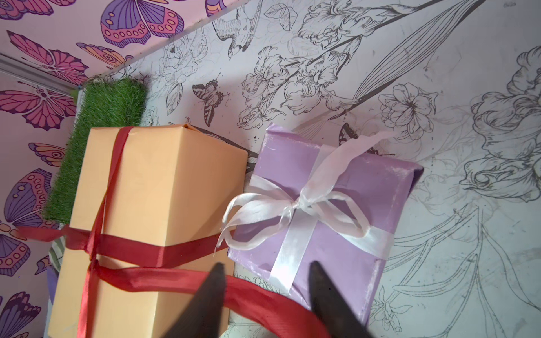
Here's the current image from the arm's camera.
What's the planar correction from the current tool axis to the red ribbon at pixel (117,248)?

In the end effector's frame, pointing the fingers straight at the red ribbon at pixel (117,248) calls for a shift of 15.2 centimetres to the left and 6.9 centimetres down.

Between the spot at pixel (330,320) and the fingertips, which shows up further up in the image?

The fingertips are further up in the image.

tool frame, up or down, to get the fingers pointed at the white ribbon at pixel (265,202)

To aim directly at the white ribbon at pixel (265,202), the end effector must shift, in its own frame, down.

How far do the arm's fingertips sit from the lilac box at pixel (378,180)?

About 10.9 centimetres from the lilac box at pixel (378,180).

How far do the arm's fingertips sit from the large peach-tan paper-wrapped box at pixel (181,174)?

About 13.0 centimetres from the large peach-tan paper-wrapped box at pixel (181,174).

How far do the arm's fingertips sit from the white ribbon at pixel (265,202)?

About 8.6 centimetres from the white ribbon at pixel (265,202).

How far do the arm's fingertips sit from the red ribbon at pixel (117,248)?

About 18.2 centimetres from the red ribbon at pixel (117,248).

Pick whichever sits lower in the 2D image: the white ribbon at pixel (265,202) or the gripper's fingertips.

The gripper's fingertips are lower in the 2D image.

